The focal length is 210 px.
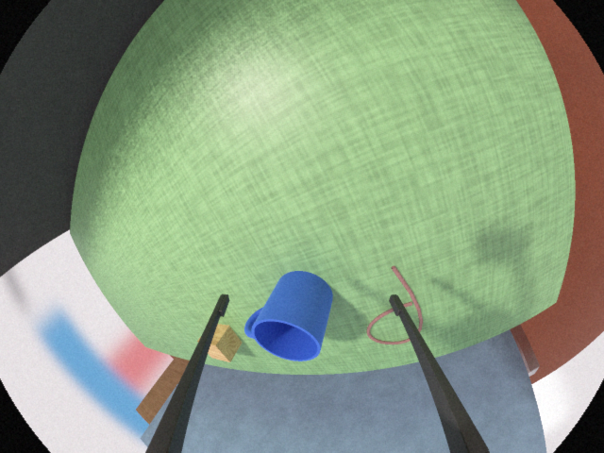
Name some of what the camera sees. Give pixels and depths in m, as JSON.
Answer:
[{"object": "cube", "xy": [224, 343], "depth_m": 0.322}, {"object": "mug", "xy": [297, 309], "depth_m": 0.192}]

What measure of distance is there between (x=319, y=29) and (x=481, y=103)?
166 millimetres

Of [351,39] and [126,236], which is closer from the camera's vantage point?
[351,39]

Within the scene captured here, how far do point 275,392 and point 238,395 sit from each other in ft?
0.61

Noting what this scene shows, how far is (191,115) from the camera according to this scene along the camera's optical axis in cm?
20.0

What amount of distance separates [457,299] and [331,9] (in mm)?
353

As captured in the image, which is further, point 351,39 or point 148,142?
point 148,142

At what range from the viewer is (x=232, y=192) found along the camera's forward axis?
228 millimetres

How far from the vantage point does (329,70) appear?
0.15m

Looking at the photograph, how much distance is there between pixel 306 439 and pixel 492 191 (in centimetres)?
74.1

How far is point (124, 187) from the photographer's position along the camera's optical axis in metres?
0.29

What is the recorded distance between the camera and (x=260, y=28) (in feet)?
0.47

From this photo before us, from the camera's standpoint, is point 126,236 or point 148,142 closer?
point 148,142

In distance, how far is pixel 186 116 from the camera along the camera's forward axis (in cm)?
20.2

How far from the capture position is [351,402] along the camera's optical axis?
475 mm

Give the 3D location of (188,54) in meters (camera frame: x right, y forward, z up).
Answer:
(-0.137, 0.167, 0.208)

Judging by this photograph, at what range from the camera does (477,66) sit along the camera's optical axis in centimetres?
10.5

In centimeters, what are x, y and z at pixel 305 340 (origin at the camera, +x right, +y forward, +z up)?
(0.4, 22.8, -13.7)
